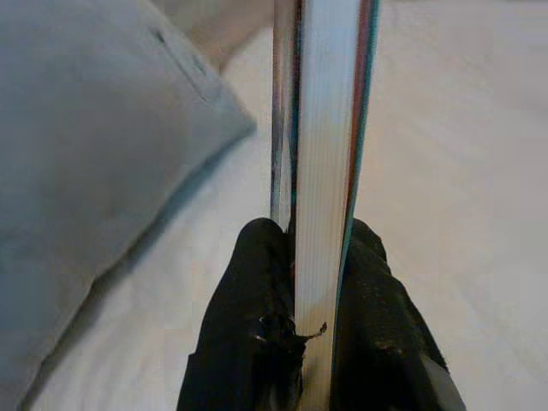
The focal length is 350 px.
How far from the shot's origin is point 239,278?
6.7 cm

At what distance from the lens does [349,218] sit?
64mm

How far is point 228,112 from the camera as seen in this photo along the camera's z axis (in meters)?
0.339

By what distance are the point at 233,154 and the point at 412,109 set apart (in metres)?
0.235

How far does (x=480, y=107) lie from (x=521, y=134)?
63mm

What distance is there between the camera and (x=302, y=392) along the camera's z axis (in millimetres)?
70

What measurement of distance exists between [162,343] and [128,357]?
0.85 inches

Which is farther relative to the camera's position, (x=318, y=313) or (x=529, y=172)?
(x=529, y=172)

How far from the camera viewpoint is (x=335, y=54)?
5.8 cm

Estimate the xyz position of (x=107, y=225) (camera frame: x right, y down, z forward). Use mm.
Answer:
(-110, 15, 229)

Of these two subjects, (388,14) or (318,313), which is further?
(388,14)

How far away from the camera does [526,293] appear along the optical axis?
24.7cm

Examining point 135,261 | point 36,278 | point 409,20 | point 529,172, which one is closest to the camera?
point 36,278

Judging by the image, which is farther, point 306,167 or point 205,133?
point 205,133

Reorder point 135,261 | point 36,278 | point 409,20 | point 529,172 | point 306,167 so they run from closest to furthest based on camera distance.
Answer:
point 306,167 < point 36,278 < point 135,261 < point 529,172 < point 409,20

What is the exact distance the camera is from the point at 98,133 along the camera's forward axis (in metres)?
0.218

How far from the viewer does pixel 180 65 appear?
11.10 inches

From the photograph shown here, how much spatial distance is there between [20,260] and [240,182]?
0.624ft

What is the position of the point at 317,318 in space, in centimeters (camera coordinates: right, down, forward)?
(0.8, 2.2, 6.7)

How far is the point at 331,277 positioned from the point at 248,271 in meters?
0.016

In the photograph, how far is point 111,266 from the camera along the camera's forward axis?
0.808ft

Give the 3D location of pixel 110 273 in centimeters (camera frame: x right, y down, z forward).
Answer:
(-12.7, 5.5, 26.9)
